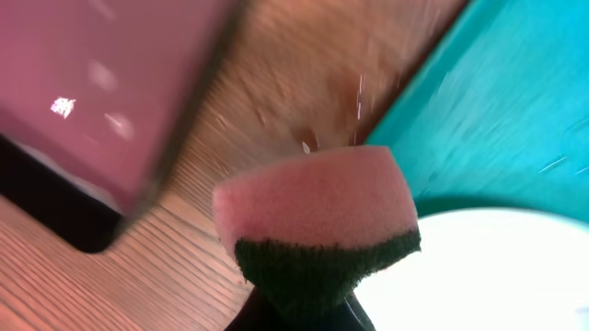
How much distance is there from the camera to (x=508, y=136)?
150 mm

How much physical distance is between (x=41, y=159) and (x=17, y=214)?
6.6 cm

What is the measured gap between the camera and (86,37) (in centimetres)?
18.6

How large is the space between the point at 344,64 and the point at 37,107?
211 millimetres

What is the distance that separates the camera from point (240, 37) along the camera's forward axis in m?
0.17

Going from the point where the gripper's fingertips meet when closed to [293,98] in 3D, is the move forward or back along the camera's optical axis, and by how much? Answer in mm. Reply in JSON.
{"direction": "forward", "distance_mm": 77}

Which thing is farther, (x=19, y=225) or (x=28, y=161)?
(x=19, y=225)

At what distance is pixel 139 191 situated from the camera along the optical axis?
203mm

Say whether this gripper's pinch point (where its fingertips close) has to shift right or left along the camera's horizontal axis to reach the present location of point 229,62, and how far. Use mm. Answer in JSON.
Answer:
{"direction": "left", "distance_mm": 37}

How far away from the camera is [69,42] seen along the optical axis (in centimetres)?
18.9

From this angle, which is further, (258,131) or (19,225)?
(19,225)

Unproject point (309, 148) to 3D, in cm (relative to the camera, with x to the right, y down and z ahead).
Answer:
(0.8, -1.1, 17.6)

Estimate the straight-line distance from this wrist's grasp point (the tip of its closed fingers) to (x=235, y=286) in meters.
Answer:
0.13

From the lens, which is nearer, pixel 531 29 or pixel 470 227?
pixel 531 29

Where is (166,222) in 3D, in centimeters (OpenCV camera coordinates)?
(-9.1, 4.0, 21.0)

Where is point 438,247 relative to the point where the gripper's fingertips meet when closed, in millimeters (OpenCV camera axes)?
(82, 12, 72)

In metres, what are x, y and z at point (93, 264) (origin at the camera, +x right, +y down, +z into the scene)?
(-0.160, 0.077, 0.234)

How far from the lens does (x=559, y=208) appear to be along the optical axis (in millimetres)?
152

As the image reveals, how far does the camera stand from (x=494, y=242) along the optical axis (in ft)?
0.53

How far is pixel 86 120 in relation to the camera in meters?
0.20

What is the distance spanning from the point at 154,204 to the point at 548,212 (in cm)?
23.7

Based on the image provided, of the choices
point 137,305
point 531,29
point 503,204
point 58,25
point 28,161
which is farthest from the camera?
point 137,305

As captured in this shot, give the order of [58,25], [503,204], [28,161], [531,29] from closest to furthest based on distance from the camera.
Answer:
[531,29] < [503,204] < [58,25] < [28,161]

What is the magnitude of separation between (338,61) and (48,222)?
19.7 centimetres

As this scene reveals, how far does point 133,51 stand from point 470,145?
0.20 meters

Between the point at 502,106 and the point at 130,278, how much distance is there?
271 mm

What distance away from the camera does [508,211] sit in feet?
0.51
